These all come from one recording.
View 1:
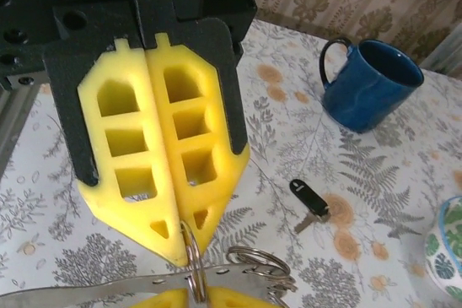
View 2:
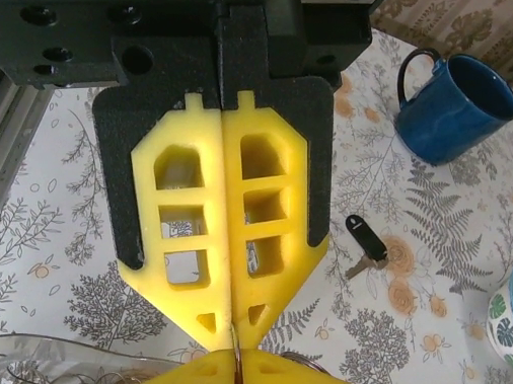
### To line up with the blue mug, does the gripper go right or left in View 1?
right

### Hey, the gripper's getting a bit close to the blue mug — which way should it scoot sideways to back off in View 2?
left

